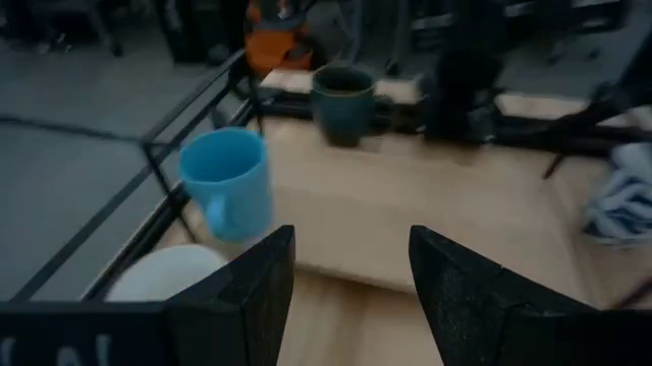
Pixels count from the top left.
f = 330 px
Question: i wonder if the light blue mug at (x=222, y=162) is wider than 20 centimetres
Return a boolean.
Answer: false

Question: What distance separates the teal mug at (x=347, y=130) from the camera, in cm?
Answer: 50.5 centimetres

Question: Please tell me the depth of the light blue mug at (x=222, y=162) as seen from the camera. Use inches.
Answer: 14.0 inches

